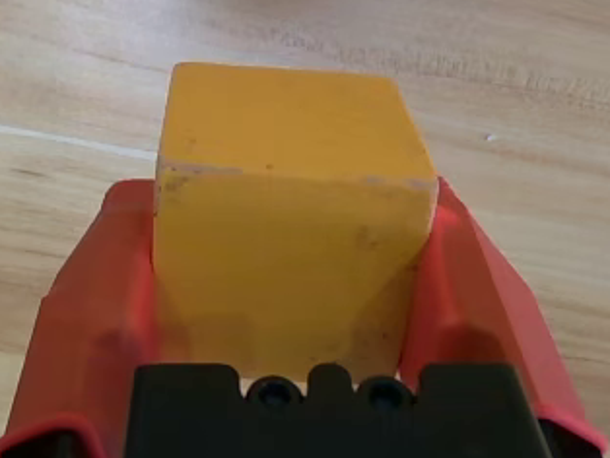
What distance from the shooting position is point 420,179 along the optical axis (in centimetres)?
11.5

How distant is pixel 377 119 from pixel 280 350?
41mm

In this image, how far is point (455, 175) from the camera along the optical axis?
9.78 inches

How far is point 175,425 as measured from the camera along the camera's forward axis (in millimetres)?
76

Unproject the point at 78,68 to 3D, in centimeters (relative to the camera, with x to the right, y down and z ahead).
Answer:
(-6.8, -4.8, 22.0)

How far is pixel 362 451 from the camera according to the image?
76 mm

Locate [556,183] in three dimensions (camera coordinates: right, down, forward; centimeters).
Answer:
(8.1, -1.5, 25.3)

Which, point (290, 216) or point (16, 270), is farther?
point (16, 270)

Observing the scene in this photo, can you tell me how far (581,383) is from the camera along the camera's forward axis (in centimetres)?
30.0

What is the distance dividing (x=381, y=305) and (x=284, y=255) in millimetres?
19

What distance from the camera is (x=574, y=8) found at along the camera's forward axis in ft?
0.727

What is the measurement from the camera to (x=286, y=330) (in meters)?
0.127

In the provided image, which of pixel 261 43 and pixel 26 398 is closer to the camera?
pixel 26 398

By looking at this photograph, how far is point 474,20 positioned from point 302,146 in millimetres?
124

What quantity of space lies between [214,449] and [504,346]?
0.043 metres

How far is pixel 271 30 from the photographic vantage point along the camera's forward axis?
0.218 meters

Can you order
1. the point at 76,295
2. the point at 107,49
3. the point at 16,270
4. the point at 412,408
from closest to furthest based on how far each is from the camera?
the point at 412,408
the point at 76,295
the point at 107,49
the point at 16,270

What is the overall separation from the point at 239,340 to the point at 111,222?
29mm

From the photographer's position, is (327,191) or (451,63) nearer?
(327,191)

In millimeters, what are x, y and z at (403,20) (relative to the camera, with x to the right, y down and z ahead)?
(28, -61, 219)

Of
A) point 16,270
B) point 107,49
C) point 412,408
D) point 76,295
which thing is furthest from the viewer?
point 16,270

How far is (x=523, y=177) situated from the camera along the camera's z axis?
0.823ft

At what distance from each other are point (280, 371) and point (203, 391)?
0.051 metres
